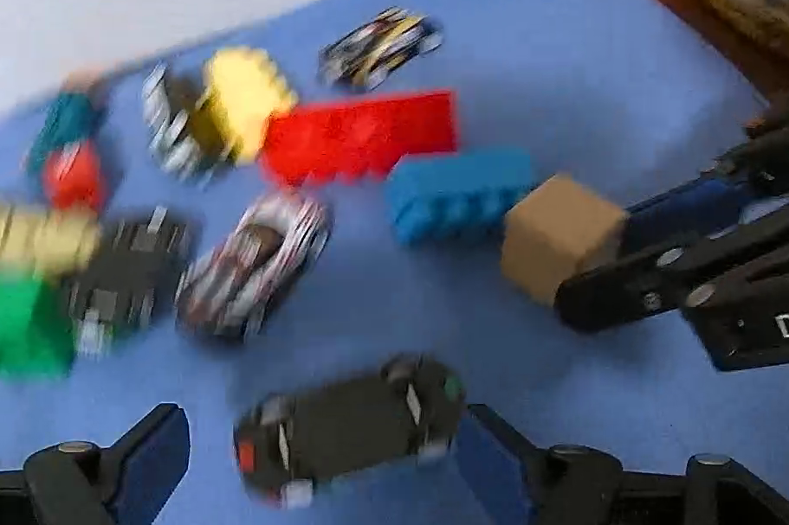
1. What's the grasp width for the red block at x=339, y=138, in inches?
1.1
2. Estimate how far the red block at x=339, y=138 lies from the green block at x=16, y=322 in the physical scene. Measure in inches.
5.2
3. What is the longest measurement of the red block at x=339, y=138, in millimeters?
73
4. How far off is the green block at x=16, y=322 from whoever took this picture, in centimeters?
18.2
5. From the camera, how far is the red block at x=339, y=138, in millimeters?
239
